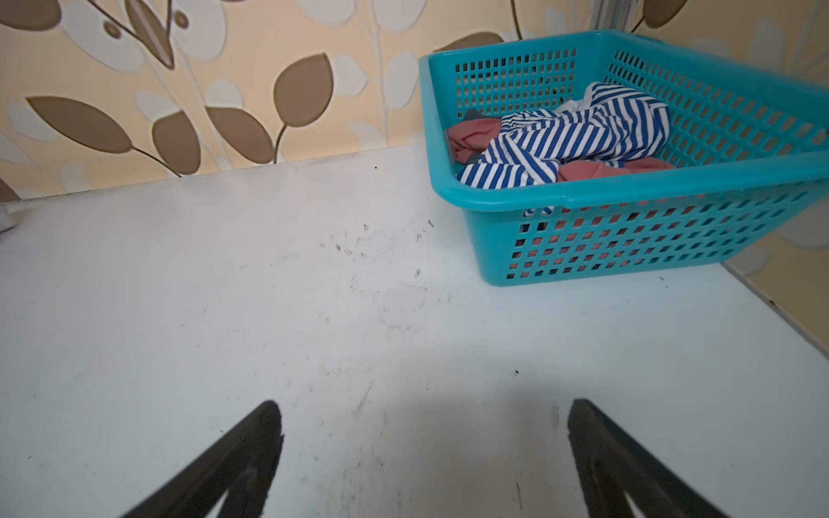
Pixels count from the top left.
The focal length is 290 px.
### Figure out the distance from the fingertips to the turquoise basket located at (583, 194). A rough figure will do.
From the end effector fingertips to the turquoise basket located at (583, 194) it is 5 in.

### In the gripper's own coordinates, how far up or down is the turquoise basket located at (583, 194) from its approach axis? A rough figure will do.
The gripper's vertical error to the turquoise basket located at (583, 194), expressed in its own frame, is 2 in up.

